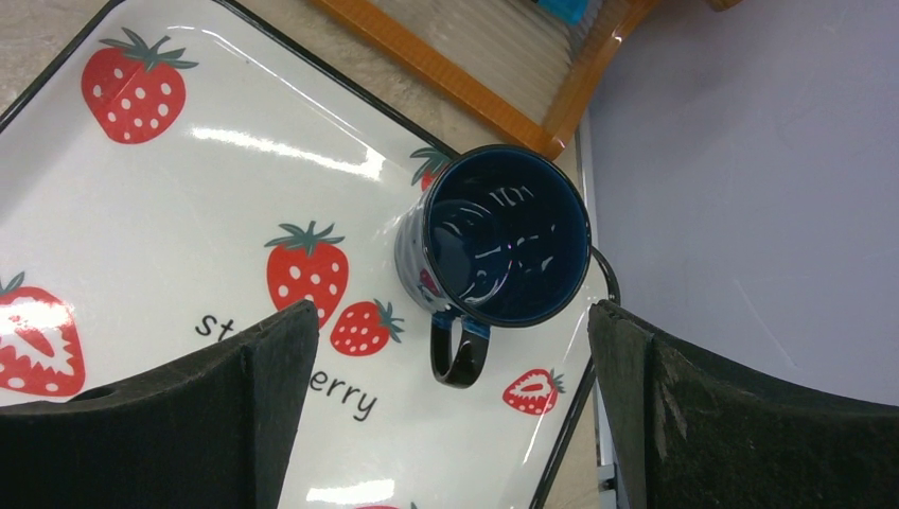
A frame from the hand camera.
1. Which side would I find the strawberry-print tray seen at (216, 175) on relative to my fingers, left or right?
Left.
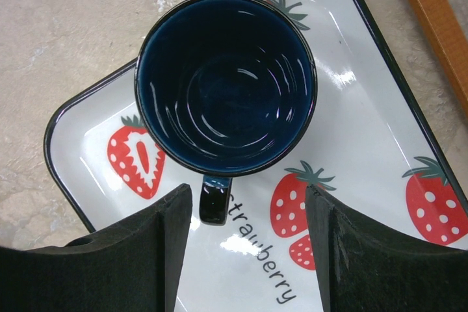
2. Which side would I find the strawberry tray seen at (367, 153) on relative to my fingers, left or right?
Right.
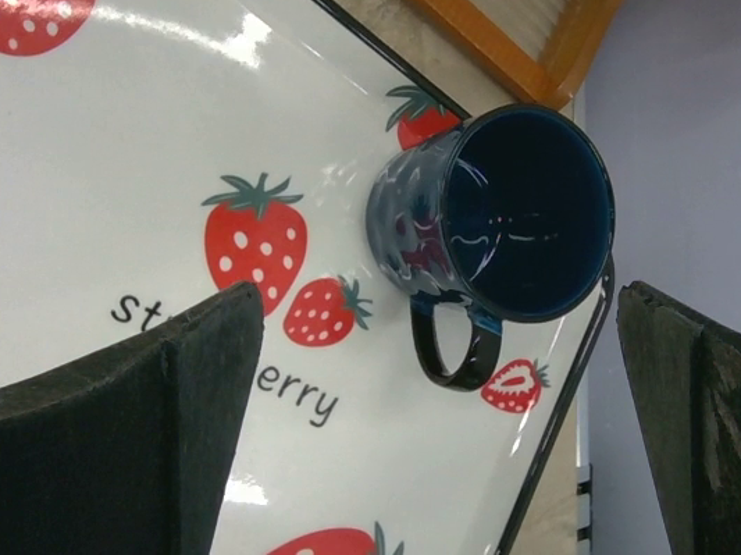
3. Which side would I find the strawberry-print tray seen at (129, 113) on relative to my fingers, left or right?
Left.
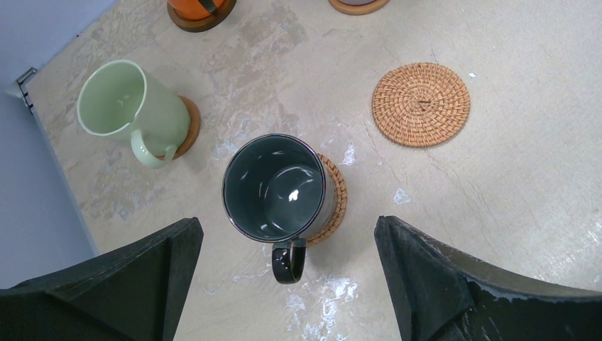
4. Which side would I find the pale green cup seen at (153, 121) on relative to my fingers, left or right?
Left.
